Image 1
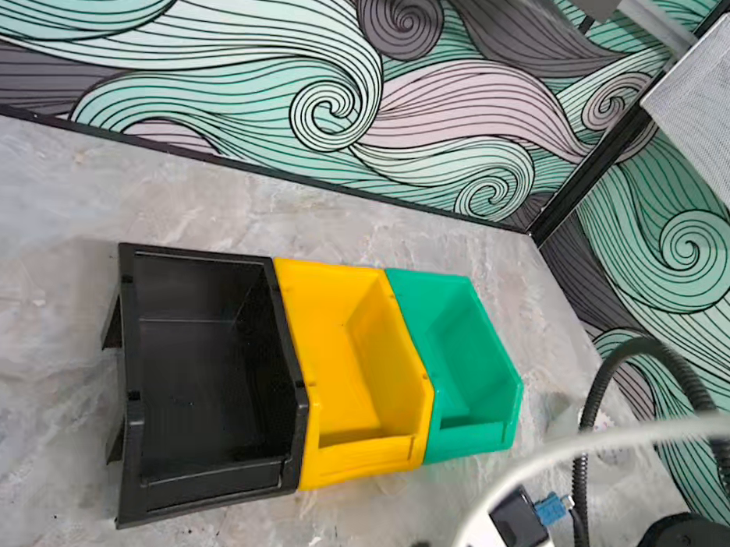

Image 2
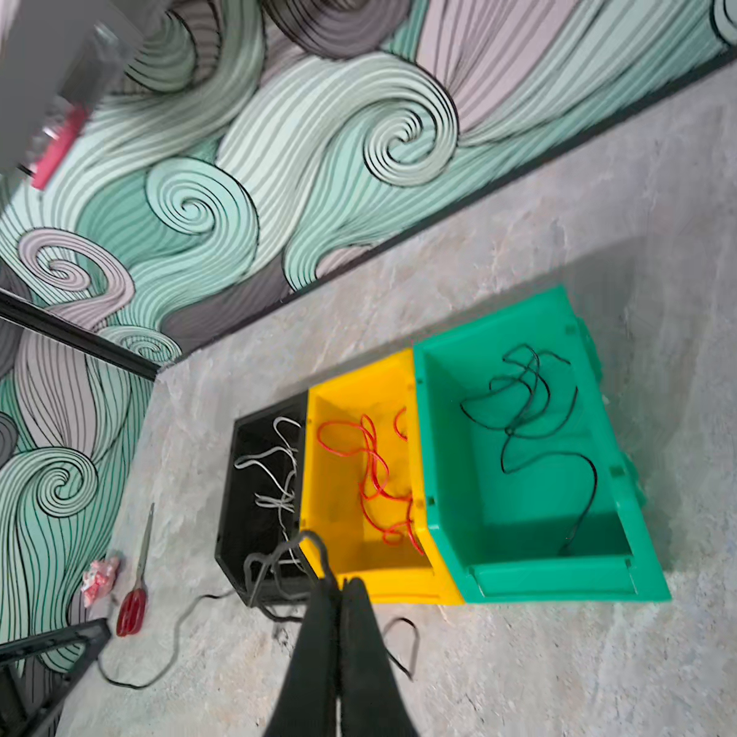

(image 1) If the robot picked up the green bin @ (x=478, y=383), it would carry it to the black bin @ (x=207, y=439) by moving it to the left in the frame.
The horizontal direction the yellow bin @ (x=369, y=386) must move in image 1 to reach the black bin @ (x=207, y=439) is left.
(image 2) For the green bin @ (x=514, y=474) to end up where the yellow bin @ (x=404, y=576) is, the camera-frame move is 0.090 metres left, 0.069 metres down and 0.015 metres back.
